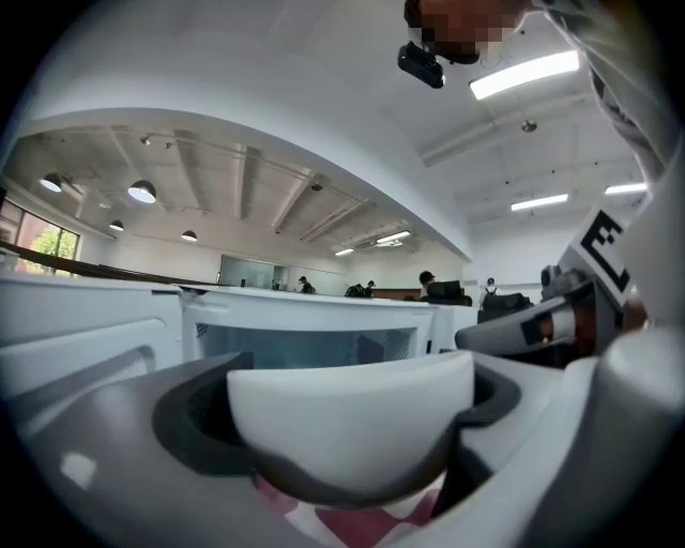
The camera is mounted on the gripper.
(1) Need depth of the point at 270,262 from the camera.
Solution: 535.6 centimetres
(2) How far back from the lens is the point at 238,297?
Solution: 14.1 centimetres
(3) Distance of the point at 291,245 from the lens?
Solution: 578.7 centimetres
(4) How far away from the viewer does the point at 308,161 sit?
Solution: 123.8 centimetres
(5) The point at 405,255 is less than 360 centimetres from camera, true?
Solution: Nope
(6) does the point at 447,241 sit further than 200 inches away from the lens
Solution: Nope
